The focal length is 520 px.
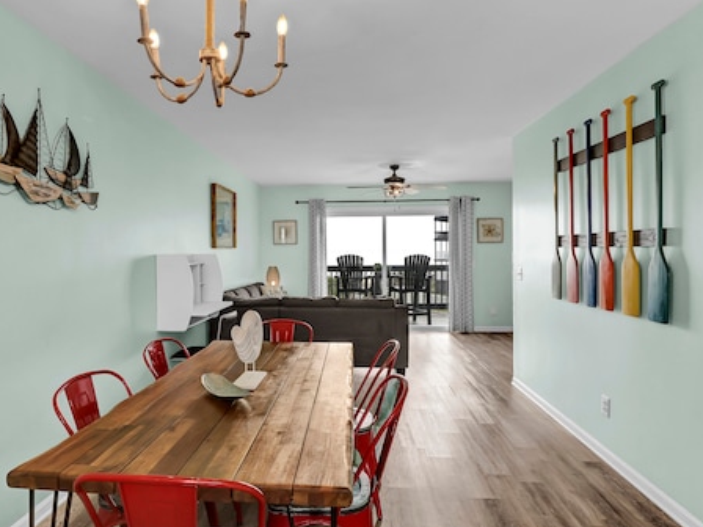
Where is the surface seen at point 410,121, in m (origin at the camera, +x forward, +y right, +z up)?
(4.44, 0.48, 1.19)

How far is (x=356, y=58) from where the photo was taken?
2.96m

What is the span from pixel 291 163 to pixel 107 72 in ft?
11.2

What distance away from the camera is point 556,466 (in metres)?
3.23

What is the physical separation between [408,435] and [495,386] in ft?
5.47

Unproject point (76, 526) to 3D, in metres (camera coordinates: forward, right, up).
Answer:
(2.33, -1.28, -1.22)

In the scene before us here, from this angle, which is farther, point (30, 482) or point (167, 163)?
point (167, 163)

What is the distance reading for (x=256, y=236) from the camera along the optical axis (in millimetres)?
8287

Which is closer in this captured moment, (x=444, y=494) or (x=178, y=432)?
(x=178, y=432)

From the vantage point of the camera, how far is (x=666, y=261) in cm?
273

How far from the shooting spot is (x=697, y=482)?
8.35 feet

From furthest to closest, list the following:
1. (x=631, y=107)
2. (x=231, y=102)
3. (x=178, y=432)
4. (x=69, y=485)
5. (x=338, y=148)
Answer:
1. (x=338, y=148)
2. (x=231, y=102)
3. (x=631, y=107)
4. (x=178, y=432)
5. (x=69, y=485)

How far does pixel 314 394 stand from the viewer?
204 cm

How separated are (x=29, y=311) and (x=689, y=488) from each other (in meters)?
3.17

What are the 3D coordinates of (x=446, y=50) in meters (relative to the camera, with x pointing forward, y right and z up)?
(2.90, 0.51, 1.16)

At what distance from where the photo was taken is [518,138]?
500 cm

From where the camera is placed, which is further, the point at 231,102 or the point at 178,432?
the point at 231,102

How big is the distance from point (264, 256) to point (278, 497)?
7.53 metres

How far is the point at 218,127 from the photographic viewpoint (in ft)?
14.8

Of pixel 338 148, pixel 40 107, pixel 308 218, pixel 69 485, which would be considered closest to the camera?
pixel 69 485

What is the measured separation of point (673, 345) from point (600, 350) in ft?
2.45

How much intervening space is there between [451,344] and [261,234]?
3.52 metres

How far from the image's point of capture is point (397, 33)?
264 centimetres
